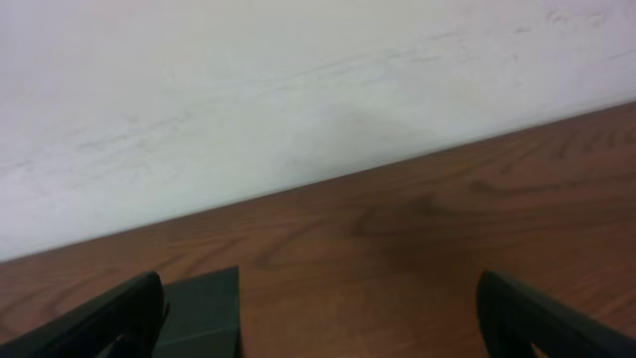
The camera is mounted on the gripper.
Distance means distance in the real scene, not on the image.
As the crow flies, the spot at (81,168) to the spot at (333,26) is 39 cm.
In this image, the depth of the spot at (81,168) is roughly 45 cm.
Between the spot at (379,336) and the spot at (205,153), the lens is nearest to the spot at (379,336).
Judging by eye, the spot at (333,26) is 36 cm from the camera.
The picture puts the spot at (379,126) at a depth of 46 cm.
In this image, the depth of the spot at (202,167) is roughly 47 cm.
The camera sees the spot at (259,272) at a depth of 41 cm.
